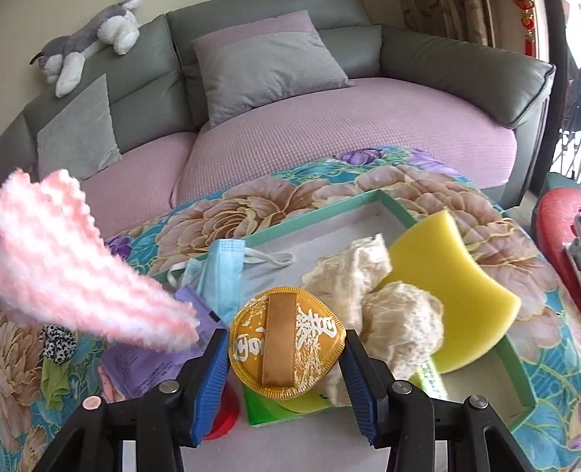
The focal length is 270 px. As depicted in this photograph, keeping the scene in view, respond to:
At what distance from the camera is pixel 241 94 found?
2.126 ft

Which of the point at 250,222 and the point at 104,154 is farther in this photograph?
the point at 104,154

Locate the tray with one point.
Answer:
[519,389]

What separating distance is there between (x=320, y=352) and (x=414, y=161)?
0.33 metres

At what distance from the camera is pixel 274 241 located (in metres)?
0.25

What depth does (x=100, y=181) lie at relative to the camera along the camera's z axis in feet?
2.01

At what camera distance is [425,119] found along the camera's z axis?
0.46 meters

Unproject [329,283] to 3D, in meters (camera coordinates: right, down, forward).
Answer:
(0.023, 0.027, 0.155)

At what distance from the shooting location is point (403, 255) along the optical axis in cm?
17.1

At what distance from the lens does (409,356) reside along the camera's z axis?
0.11 m

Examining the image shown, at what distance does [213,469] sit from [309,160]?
41.4 cm

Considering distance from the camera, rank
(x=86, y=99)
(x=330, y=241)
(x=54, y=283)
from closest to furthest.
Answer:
(x=54, y=283)
(x=330, y=241)
(x=86, y=99)

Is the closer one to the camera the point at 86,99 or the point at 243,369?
the point at 243,369

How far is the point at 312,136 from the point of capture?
0.47 metres

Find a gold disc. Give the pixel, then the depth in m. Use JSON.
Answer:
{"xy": [286, 345], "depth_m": 0.102}

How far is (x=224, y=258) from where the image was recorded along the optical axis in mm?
212

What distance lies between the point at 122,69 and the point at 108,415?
1.12m

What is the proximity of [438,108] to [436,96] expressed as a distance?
9.6cm

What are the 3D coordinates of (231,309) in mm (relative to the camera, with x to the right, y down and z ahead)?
(-46, 57, 203)
